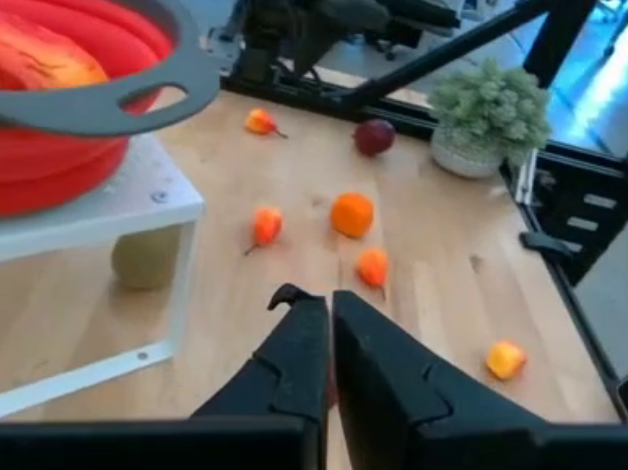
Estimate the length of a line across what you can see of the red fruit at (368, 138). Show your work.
True size ≈ 5.0 cm
Opposite edges: (354, 142), (394, 132)
Size in the image = √((394 - 354)² + (142 - 132)²) = 41 px
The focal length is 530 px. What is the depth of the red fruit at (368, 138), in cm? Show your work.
Depth = focal length × true size / size in the image = 530 × 5.0 / 41 = 64.6 cm
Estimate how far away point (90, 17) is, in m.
0.314
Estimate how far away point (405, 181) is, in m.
0.640
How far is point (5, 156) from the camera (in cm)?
19.9
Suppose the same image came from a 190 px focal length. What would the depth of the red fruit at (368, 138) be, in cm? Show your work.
Depth = focal length × true size / size in the image = 190 × 5.0 / 41 = 23.2 cm
